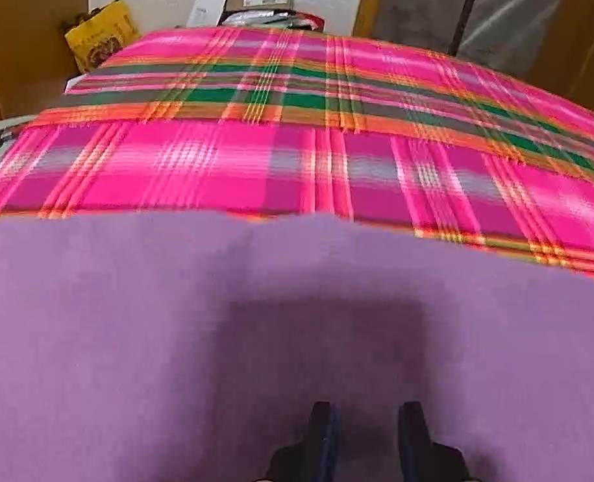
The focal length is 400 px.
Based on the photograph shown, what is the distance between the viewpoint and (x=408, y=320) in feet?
0.47

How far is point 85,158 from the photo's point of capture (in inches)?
9.50

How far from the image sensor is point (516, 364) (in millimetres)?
134

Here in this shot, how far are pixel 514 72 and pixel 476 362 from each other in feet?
6.07

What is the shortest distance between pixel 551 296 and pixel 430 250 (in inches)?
2.46

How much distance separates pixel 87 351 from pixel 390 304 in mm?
116

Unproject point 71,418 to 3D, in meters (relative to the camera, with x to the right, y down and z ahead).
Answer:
(-0.079, 0.054, 0.110)

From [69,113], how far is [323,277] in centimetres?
28.3

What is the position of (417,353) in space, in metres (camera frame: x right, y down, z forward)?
(0.044, 0.041, 0.136)

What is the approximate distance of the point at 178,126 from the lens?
27.3cm

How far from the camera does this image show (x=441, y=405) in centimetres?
12.3

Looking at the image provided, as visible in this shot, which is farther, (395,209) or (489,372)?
(395,209)

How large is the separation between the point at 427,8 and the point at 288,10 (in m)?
0.66

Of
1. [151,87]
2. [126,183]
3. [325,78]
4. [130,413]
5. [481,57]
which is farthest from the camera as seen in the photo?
[481,57]

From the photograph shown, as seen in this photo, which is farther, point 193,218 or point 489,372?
point 193,218

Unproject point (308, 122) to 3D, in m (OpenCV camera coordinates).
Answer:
(0.006, -0.089, 0.290)

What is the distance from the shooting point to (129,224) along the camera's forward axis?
16.3 centimetres

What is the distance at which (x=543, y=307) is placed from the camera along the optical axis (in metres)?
0.15

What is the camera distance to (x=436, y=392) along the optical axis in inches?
4.98

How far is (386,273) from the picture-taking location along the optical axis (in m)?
0.15

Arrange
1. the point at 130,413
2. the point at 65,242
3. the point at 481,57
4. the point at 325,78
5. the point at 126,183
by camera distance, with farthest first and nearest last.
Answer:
1. the point at 481,57
2. the point at 325,78
3. the point at 126,183
4. the point at 65,242
5. the point at 130,413

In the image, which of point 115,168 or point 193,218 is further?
point 115,168

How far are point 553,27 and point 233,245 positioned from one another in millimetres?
1853
